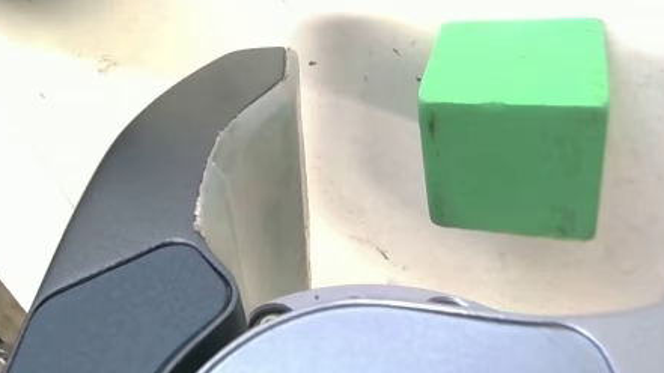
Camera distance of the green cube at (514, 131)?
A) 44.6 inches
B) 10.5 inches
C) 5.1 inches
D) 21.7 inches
C
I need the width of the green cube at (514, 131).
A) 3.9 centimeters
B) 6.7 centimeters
A
